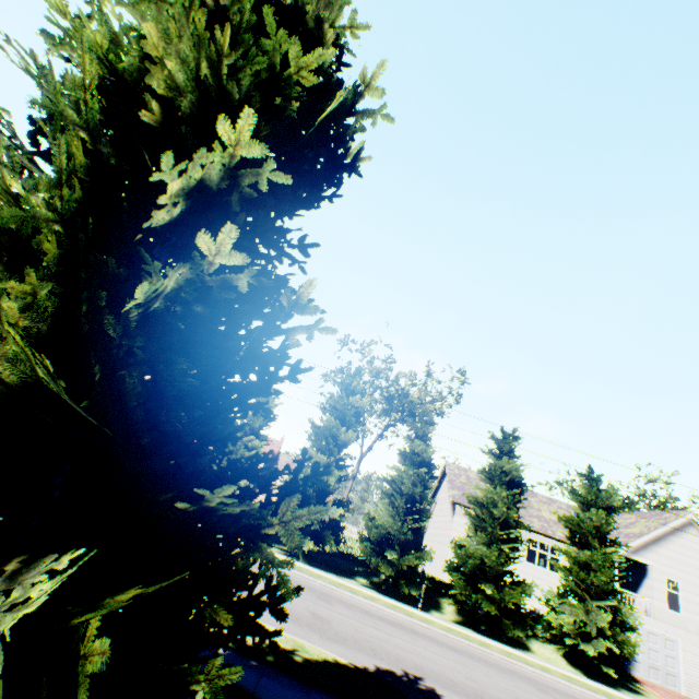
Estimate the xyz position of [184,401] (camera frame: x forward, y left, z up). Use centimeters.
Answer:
(296, 140, -44)

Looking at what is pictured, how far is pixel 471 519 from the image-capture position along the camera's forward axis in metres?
21.2

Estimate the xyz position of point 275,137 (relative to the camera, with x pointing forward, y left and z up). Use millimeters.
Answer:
(3781, 798, 2298)

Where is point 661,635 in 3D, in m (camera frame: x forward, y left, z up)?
(22.98, -20.51, -18.78)

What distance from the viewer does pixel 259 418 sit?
898 inches

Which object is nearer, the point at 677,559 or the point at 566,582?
the point at 566,582

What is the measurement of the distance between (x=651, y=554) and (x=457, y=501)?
13470 millimetres

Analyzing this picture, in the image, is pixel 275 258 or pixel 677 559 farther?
pixel 677 559

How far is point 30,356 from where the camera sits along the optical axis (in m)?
2.13

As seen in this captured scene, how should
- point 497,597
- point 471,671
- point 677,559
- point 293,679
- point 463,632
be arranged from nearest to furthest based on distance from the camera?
1. point 293,679
2. point 471,671
3. point 463,632
4. point 497,597
5. point 677,559

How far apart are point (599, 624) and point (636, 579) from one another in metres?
11.6

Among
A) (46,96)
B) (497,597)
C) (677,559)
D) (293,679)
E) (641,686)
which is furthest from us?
(677,559)

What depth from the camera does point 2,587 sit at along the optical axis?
1927 millimetres

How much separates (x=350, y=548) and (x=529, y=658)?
14.1 m

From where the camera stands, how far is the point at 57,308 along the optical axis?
8.32 ft

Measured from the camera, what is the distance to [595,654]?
17.4 metres

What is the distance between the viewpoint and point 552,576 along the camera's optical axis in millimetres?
28531

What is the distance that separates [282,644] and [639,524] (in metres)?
32.3

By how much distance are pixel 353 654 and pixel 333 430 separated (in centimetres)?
1417

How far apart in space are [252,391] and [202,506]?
4.49ft

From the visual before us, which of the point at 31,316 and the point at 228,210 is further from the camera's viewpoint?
the point at 228,210

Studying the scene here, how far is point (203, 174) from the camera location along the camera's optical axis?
2928mm

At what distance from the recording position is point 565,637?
1906 cm
